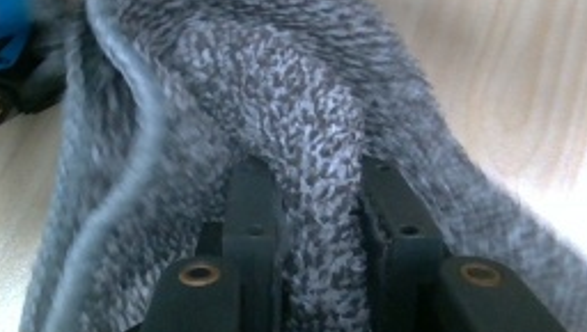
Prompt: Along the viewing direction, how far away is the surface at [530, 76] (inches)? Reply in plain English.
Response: The distance from the camera to the surface at [530, 76] is 6.2 inches.

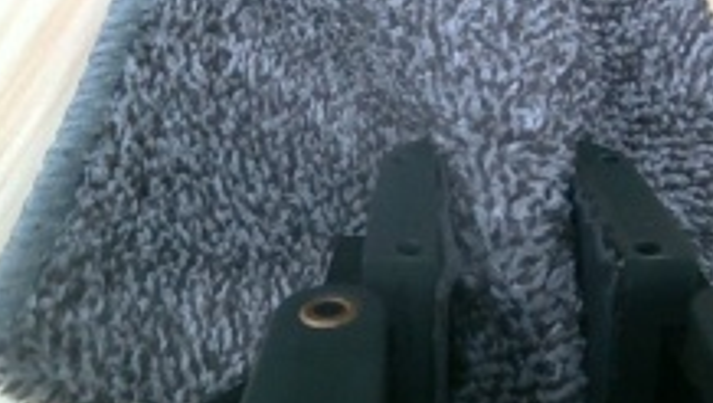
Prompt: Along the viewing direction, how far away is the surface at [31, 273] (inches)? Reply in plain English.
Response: The distance from the camera to the surface at [31, 273] is 4.0 inches.

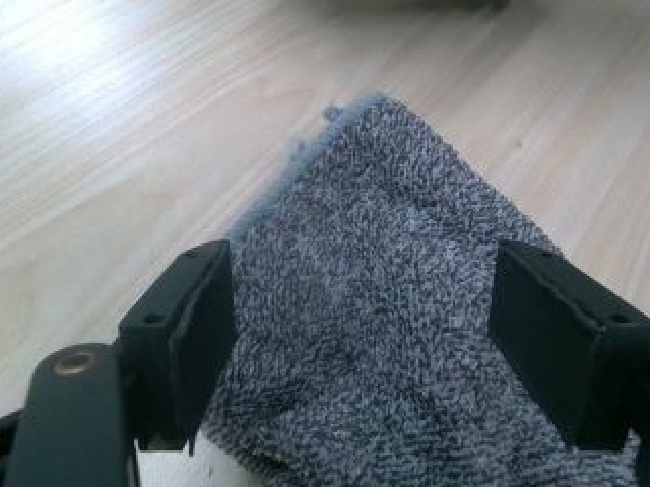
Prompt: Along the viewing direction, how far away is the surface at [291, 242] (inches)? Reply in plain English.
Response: The distance from the camera to the surface at [291, 242] is 5.4 inches.

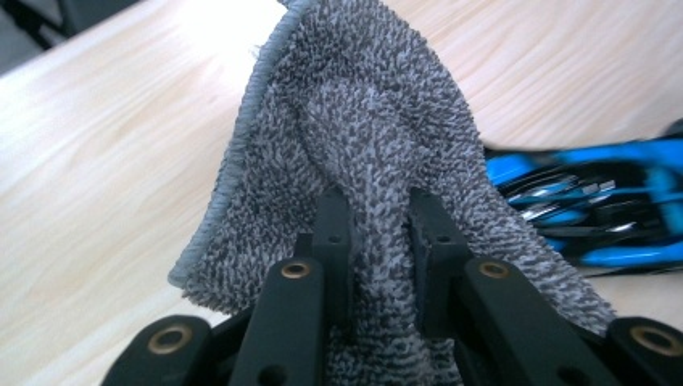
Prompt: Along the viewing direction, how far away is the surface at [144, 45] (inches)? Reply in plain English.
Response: The distance from the camera to the surface at [144, 45] is 10.5 inches.

